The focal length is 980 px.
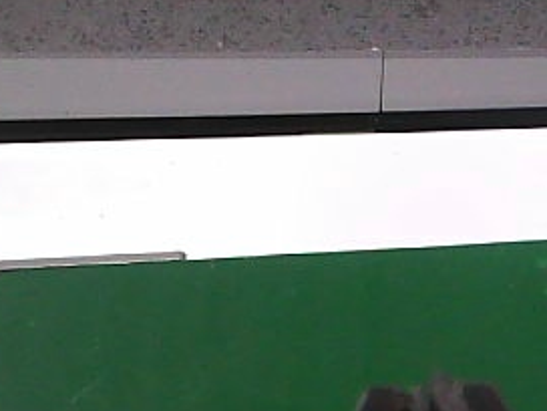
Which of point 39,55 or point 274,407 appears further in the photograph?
point 39,55

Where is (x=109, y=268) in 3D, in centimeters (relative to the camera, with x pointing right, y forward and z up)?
(-6.3, 40.2, -2.5)

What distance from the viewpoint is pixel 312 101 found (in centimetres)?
58.6

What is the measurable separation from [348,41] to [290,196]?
9.2 cm

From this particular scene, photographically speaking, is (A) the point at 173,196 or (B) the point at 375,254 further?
(A) the point at 173,196

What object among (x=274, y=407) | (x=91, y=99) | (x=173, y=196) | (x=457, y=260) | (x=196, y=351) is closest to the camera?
(x=274, y=407)

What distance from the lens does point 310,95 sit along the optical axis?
0.584m

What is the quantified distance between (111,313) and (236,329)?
0.047 m

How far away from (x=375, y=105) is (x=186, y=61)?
11.3cm

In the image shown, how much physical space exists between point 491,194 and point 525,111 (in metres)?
0.082

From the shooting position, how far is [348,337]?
1.206 ft

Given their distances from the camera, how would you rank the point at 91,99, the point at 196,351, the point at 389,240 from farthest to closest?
the point at 91,99
the point at 389,240
the point at 196,351

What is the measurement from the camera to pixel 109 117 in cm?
59.3

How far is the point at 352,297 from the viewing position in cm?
38.3

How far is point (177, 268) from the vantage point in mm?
400

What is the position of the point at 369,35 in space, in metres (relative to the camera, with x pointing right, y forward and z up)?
(0.053, 0.546, 0.094)

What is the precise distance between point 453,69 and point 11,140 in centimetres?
25.6

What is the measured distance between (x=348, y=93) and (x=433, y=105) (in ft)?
0.172

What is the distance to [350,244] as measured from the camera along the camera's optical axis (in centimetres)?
51.0

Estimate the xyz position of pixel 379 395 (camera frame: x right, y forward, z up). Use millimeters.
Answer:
(12, 113, -22)

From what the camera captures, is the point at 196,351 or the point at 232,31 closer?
the point at 196,351

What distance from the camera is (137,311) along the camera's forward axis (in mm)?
383

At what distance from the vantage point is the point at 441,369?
35.3 centimetres
